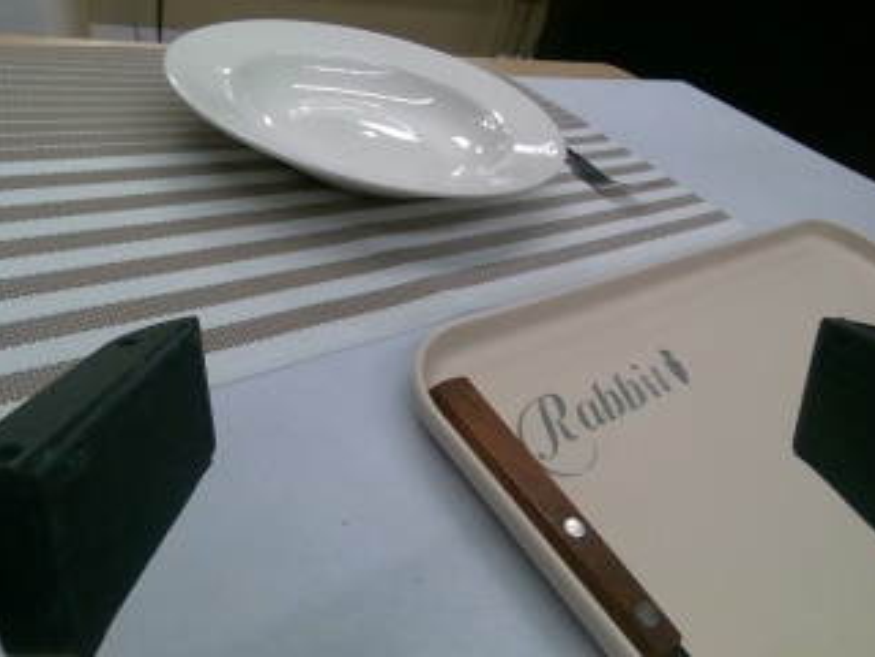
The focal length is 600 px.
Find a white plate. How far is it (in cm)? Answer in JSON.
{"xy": [378, 113], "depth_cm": 36.7}
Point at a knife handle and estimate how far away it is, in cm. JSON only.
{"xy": [493, 444], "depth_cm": 18.2}
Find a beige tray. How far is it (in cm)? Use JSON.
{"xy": [775, 581], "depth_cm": 18.5}
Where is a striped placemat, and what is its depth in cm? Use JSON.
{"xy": [75, 220], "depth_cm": 23.2}
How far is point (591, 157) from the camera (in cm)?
43.1
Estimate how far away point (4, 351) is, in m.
0.177
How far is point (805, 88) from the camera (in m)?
1.132
